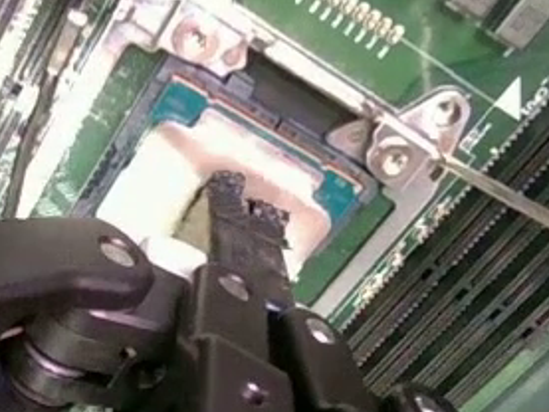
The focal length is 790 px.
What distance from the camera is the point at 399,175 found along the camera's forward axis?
0.164 meters

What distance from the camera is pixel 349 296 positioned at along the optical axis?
182mm

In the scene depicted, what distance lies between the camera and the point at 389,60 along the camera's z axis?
15.9 cm

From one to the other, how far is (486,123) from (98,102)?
78 mm

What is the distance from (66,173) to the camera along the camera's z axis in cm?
16.0

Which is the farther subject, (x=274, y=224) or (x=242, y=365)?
(x=274, y=224)

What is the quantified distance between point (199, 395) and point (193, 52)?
80mm

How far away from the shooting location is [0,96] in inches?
5.94

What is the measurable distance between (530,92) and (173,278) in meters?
0.085

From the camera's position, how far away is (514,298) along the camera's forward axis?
18.6cm

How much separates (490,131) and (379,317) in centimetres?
4.8

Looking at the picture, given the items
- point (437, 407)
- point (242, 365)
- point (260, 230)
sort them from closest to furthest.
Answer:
point (242, 365) < point (437, 407) < point (260, 230)

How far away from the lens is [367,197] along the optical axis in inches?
6.55

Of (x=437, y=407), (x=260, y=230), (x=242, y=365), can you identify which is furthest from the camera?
(x=260, y=230)

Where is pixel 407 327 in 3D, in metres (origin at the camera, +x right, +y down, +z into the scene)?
(0.031, 0.029, 0.187)

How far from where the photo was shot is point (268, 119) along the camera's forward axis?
0.157m

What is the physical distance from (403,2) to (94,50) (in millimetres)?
58

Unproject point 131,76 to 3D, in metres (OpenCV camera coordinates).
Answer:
(-0.028, -0.025, 0.153)

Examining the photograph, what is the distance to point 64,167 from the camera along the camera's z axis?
0.159 metres

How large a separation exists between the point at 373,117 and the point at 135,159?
0.046 m

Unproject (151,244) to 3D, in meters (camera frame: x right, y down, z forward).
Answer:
(-0.023, 0.007, 0.147)

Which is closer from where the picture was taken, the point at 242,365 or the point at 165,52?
the point at 242,365

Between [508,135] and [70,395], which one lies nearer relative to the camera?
[70,395]
